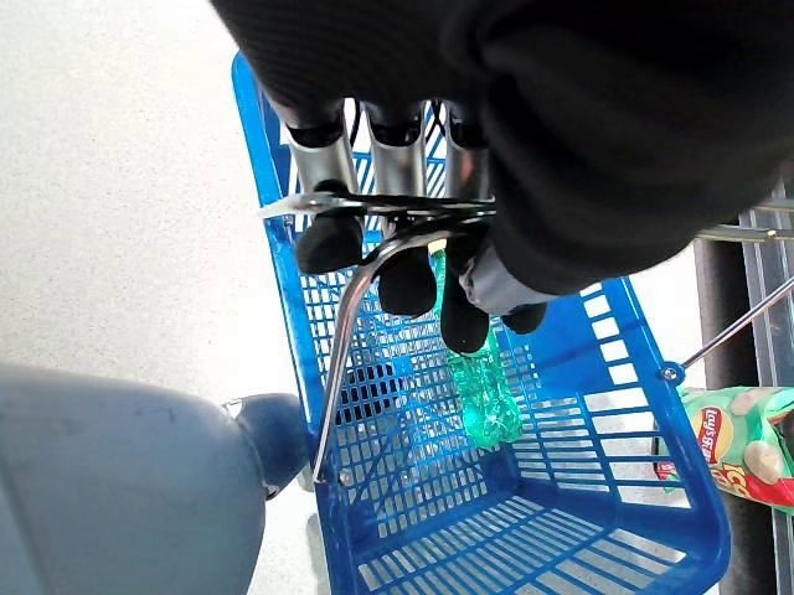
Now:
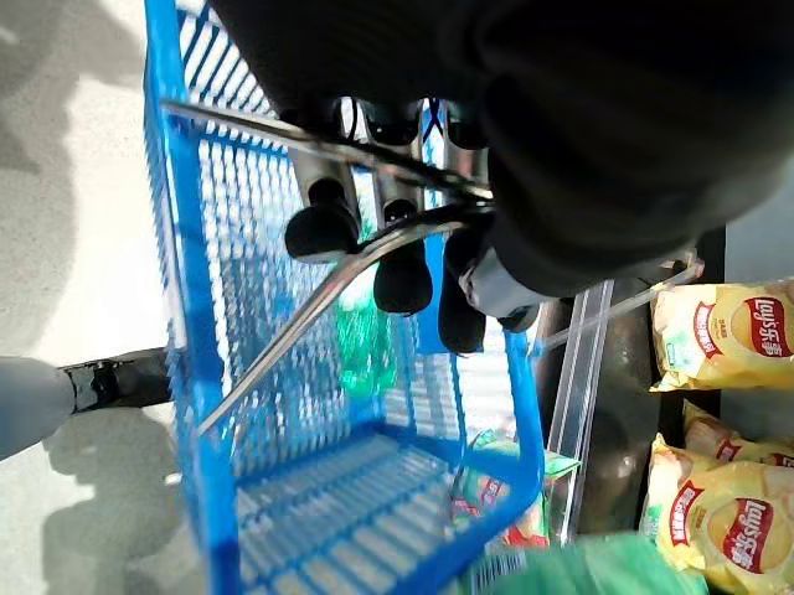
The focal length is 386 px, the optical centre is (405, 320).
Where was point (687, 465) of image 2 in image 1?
out of view
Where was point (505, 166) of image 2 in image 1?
on the gripper
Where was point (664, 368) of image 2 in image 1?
out of view
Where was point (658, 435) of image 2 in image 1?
out of view
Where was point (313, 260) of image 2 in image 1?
moved
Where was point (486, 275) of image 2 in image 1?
on the gripper
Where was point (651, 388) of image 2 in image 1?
out of view
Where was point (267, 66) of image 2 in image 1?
on the gripper
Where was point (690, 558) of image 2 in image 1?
out of view
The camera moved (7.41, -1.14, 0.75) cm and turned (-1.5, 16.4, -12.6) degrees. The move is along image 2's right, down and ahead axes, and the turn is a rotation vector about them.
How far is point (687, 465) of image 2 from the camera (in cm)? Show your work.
Same point in image 1: out of view, so can't triangulate
Depth by eye ≈ 59.2 cm
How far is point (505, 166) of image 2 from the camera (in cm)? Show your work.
Same point in image 1: it moves with the camera, so can't triangulate
Depth by eye ≈ 6.7 cm
